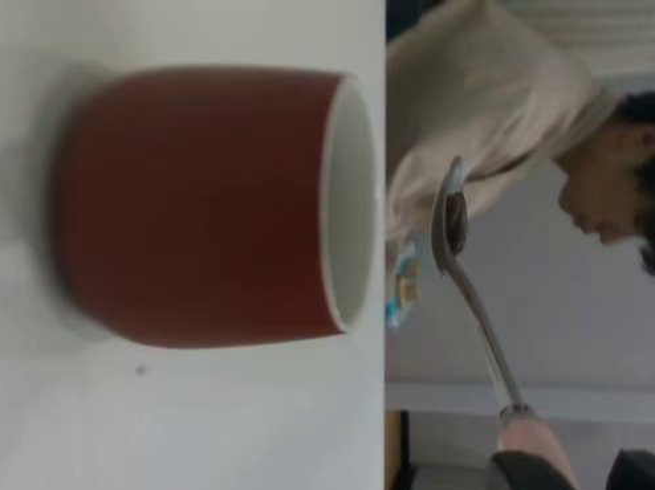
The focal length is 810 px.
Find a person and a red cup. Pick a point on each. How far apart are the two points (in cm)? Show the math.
Person: pixel (489, 118), depth ≈ 95.3 cm
Red cup: pixel (212, 204), depth ≈ 22.4 cm
Difference in the image plane ≈ 35.0 cm
Depth difference = 95.3 - 22.4 = 72.9 cm
Total distance = sqrt(difference in the image plane^2 + depth difference^2) = sqrt(35.0^2 + 72.9^2) = 80.9 cm
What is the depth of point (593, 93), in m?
1.039
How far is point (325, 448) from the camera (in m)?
0.595
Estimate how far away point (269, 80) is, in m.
0.232
